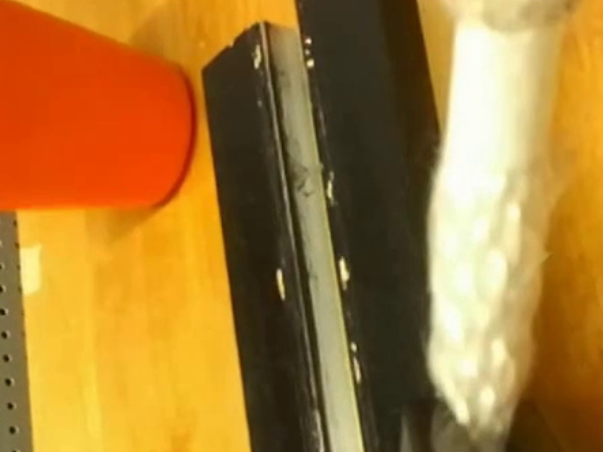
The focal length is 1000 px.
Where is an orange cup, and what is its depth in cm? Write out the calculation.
Pixel: (53, 113)
Edges: (52, 17), (52, 207)
Size in pixels = 207 − 17 = 190 px
Actual size ≈ 6.5 cm
Distance = focal length × actual size / size in pixels = 1000 × 6.5 / 190 = 34.2 cm
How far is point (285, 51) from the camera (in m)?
0.24
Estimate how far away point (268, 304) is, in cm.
24.0
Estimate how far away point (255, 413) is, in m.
0.24
